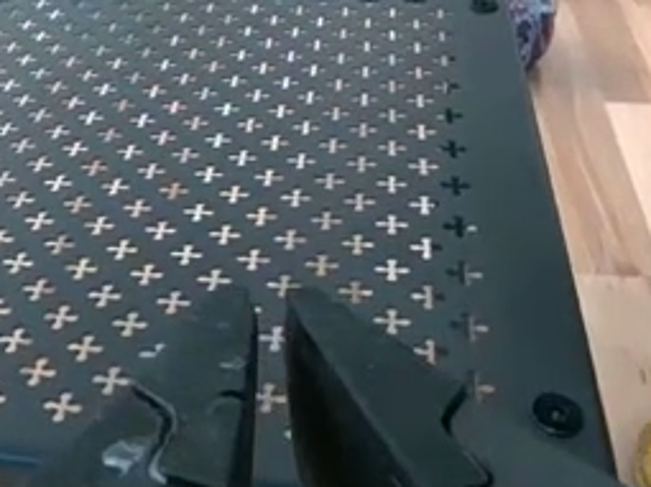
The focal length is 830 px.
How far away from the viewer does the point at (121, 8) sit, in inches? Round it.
11 in.

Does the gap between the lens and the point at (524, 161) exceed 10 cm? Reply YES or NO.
YES.

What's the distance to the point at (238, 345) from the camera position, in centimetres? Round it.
9 cm.

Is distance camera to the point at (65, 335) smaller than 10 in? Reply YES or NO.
YES.

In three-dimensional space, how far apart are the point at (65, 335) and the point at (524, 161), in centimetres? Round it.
13 cm.

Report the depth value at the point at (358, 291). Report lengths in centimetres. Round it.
19 cm.

